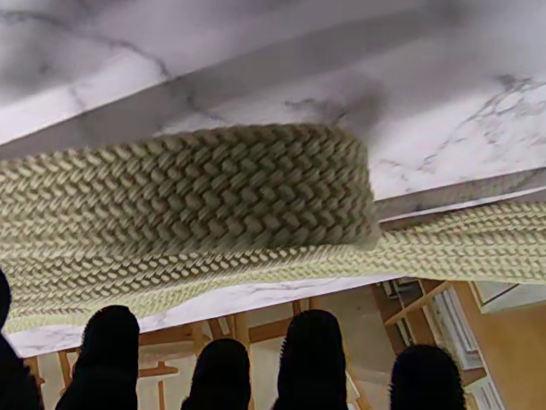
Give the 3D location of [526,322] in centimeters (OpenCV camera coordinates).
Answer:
(32.6, 15.7, 69.4)

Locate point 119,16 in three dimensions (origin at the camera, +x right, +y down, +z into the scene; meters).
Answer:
(-0.034, -0.041, 0.107)

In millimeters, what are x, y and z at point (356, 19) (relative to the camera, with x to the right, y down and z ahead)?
(19, -45, 129)

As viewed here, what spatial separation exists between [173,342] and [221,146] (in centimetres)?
54.0

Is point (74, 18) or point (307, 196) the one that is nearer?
point (74, 18)

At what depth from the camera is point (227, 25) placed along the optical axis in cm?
11.9

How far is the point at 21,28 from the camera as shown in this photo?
0.331 ft

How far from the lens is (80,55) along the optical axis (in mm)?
113

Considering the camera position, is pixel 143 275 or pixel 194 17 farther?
pixel 143 275

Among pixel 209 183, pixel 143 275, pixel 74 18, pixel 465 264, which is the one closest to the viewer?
pixel 74 18

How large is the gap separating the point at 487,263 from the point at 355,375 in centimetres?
41.8

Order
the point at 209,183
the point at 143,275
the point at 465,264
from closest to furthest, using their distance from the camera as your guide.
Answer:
the point at 209,183 < the point at 143,275 < the point at 465,264

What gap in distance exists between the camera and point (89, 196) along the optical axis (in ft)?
0.423

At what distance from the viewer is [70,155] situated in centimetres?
12.8

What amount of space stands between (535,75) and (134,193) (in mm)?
134

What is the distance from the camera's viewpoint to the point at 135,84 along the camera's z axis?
128mm

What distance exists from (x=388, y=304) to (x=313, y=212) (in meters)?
0.581

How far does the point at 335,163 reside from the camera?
13.4cm

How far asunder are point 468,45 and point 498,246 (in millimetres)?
126

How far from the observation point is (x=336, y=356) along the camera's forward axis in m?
0.144

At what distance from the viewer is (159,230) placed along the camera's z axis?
0.128 m

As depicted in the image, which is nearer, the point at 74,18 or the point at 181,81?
the point at 74,18

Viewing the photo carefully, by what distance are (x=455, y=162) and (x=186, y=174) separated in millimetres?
143
